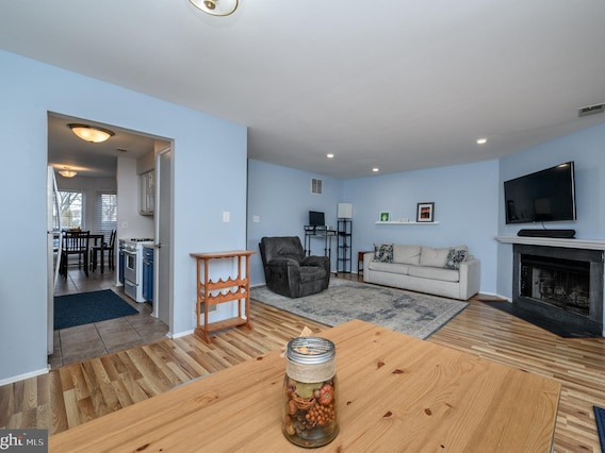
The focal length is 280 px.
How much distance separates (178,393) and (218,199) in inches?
101

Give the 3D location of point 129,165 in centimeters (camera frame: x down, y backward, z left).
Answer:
(-112, -528, 315)

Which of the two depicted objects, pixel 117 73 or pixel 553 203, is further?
pixel 553 203

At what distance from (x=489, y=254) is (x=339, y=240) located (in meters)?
3.35

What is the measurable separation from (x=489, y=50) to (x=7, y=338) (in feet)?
13.0

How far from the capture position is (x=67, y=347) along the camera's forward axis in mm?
2714

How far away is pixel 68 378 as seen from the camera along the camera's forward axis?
86.5 inches

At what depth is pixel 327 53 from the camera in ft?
6.40

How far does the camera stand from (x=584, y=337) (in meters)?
2.89

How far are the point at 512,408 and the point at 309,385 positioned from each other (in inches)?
23.3

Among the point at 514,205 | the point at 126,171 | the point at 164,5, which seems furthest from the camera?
the point at 126,171

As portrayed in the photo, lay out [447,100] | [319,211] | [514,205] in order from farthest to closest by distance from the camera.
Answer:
[319,211] > [514,205] > [447,100]

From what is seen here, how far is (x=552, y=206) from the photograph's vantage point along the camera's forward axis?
3.48 m

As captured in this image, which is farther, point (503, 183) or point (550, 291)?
point (503, 183)

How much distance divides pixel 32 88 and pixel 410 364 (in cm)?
311

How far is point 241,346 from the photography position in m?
2.74

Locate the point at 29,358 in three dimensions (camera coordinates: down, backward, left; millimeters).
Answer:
(1001, -2213, 2054)

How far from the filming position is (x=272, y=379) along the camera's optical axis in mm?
929

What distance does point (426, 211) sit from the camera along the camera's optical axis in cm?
566

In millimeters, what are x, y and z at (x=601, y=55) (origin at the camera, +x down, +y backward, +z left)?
(-1185, -1841, -2075)

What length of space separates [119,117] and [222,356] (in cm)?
232

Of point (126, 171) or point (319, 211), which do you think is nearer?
point (126, 171)

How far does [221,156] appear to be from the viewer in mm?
3218
